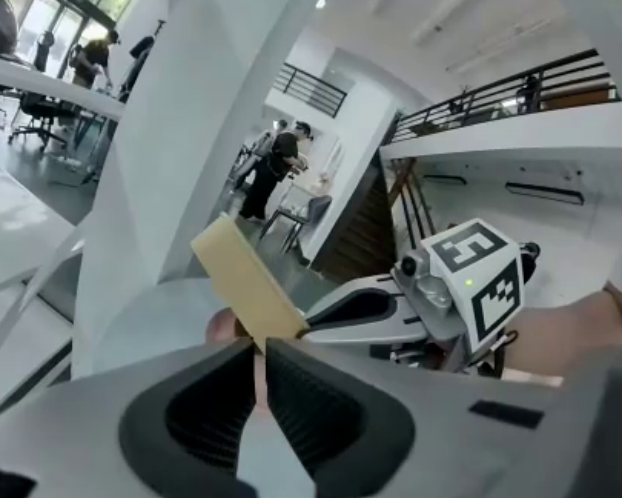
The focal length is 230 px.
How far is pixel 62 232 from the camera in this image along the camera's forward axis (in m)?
0.444

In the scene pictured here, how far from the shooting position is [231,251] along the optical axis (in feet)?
0.644

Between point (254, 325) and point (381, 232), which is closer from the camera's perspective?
point (254, 325)

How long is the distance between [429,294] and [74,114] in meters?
3.479

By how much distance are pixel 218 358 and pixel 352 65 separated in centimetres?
671.7

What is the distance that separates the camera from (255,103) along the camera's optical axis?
0.487 meters

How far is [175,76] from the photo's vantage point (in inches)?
12.28

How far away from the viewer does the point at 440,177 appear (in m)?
4.316

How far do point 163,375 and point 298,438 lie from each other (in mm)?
63

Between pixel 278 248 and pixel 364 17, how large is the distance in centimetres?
586.6

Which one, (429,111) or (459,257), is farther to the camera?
(429,111)

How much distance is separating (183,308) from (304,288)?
180.6cm

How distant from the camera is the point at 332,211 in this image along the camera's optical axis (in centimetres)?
256.7

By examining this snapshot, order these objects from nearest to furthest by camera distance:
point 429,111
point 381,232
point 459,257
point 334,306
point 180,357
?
point 180,357, point 459,257, point 334,306, point 381,232, point 429,111

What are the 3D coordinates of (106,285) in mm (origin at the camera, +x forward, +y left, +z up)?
(421, 477, -101)

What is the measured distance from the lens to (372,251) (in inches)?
130.67

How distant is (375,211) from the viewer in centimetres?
368.9

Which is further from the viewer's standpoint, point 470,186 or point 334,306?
point 470,186

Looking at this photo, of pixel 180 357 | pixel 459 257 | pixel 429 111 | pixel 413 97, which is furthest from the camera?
pixel 413 97

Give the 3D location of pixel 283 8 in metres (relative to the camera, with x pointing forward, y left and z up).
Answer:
(0.300, 0.027, 0.443)

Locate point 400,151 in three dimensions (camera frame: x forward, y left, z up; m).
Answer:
(4.810, -2.012, 2.076)

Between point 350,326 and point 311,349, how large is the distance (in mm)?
102

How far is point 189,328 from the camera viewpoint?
39.6 cm
